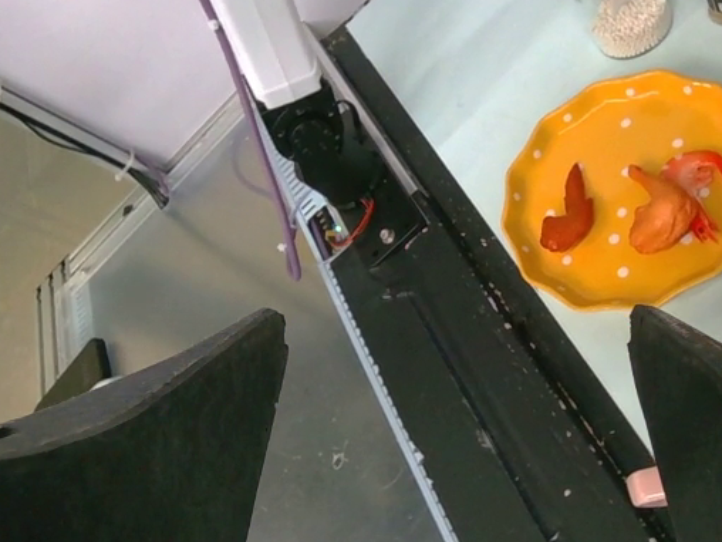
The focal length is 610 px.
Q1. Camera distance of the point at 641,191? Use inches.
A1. 16.8 inches

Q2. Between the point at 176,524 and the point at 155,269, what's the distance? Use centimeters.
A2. 76.6 centimeters

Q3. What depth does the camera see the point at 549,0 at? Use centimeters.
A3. 56.1 centimeters

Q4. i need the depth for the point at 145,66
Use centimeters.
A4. 79.6 centimeters

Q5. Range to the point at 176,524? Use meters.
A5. 0.099 meters

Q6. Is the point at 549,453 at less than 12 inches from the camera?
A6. no

